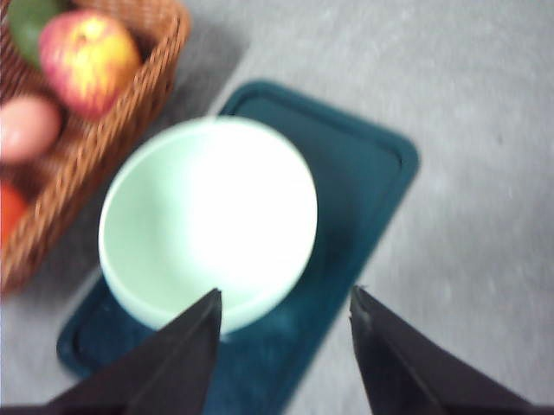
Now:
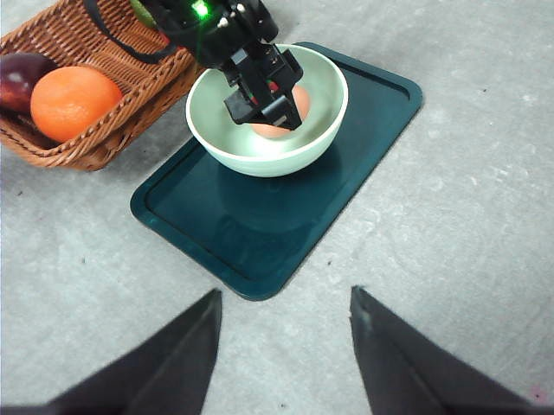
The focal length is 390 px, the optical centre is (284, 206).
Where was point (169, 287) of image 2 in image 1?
out of view
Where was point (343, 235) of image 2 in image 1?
[328, 382]
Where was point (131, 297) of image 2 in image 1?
out of view
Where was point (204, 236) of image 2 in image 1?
hidden
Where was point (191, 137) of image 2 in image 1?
hidden
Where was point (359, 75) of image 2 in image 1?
[333, 129]
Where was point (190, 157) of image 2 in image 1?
hidden
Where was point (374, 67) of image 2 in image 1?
[352, 116]
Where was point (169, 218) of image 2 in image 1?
hidden
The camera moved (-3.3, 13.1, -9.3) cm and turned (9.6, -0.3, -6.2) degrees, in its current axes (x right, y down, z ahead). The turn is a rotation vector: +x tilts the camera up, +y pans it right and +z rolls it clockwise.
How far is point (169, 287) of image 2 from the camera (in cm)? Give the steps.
In image 1: out of view, so can't triangulate
Depth by eye ≈ 31.1 cm
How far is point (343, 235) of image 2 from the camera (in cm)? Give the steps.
In image 1: (328, 382)
Lens distortion: small
Without the rotation = (328, 382) rotated by (-9.6, 0.3, 6.2) degrees = (310, 472)
Parallax in y = 472 − 235 = 237 px
Pixels from centre = 472 − 206 = 266 px
Depth = (focal length × move down − pixels from centre × move ahead) / parallax = (390 × 13.1 − 266 × (-9.3)) / 237 = (5109 − (-2473.8)) / 237 = 7582.8 / 237 = 32.0 cm
